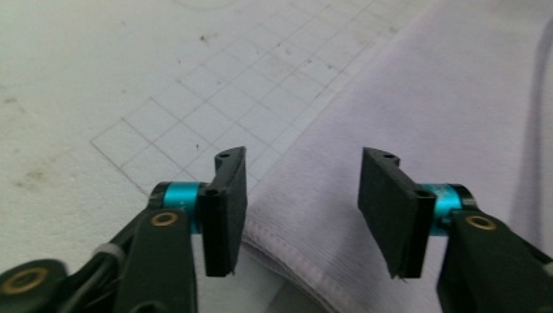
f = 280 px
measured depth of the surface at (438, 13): 23.6 cm.
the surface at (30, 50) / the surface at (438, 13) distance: 30.0 cm.
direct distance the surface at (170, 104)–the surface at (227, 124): 3.6 cm.
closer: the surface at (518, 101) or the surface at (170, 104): The surface at (170, 104).
